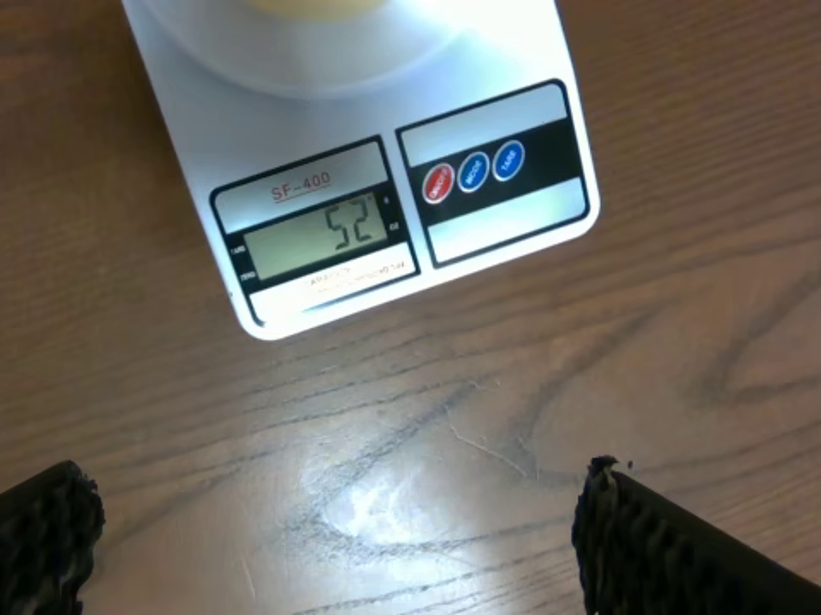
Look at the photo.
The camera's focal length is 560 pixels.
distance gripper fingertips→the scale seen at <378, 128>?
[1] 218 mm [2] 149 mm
2
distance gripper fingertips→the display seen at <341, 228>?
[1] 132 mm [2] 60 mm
1
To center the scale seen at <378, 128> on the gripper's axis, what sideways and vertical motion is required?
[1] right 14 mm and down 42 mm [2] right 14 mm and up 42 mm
2
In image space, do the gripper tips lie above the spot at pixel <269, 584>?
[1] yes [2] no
1
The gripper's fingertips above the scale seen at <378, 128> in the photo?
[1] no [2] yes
1
